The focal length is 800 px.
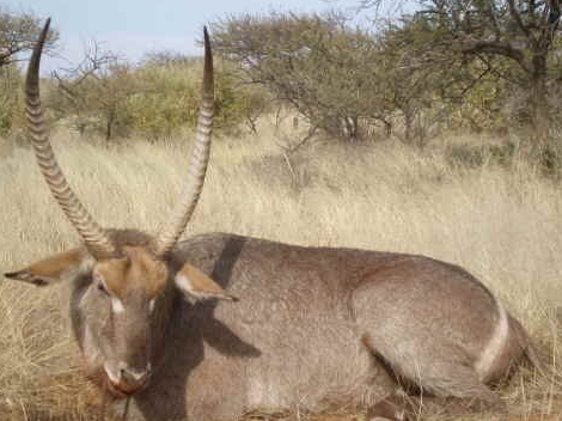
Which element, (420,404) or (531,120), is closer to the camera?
(420,404)

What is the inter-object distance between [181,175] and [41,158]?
7.17 m

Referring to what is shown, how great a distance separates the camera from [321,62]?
15.7m

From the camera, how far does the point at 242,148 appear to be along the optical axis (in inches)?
665

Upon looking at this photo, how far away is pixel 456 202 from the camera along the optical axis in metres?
9.13

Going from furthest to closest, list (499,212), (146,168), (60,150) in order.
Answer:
(60,150) > (146,168) > (499,212)

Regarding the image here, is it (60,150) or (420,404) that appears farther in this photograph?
(60,150)

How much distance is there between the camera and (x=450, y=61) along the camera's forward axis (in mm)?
11749

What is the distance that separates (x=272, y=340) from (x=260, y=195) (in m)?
5.14

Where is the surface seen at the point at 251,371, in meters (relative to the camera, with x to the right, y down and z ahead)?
(-0.17, 0.93, 4.62)

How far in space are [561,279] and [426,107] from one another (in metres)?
8.70

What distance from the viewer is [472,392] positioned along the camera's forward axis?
442 centimetres

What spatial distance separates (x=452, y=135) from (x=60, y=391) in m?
13.2

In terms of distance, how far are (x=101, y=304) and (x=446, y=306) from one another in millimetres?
1951

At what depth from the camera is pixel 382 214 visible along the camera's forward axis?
8.62 meters

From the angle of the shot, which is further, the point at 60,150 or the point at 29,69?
the point at 60,150

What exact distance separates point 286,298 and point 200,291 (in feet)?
2.48

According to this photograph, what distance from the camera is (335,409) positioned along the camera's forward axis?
470 cm

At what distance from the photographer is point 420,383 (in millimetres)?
4492

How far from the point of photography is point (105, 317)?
13.2ft

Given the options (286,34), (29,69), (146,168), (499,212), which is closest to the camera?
(29,69)

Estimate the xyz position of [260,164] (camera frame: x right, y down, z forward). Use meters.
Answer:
(-0.35, -0.76, 13.20)

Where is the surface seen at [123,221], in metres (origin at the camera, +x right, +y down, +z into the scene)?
(-1.70, 0.12, 8.58)
